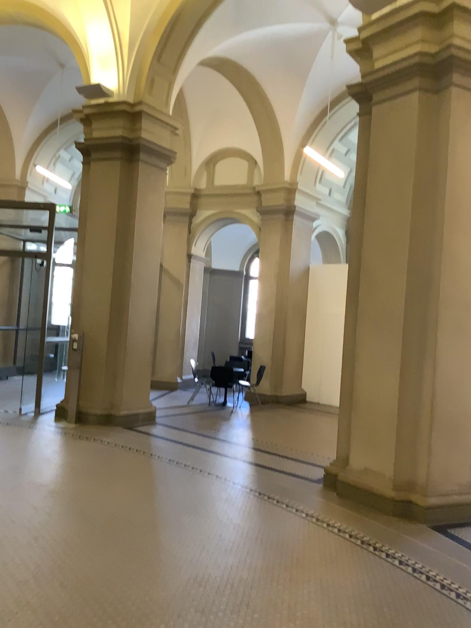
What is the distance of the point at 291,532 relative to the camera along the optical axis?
4113 millimetres

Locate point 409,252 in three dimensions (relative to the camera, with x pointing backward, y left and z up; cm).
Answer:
(-492, -165, 51)

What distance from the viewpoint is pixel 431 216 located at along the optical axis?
190 inches

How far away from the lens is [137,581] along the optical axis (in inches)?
124

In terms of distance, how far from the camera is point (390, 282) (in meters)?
5.00

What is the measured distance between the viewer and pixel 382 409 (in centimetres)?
494

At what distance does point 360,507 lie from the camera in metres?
4.78

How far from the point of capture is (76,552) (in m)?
3.48

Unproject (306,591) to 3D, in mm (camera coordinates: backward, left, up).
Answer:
(-3215, -444, -1748)

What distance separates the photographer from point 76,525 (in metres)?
3.92

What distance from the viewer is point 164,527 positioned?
3996 millimetres

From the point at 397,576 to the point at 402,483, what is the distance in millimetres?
1422

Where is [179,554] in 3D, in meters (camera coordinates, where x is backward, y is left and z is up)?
(-3.56, 0.38, -1.68)

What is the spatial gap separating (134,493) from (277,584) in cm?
182
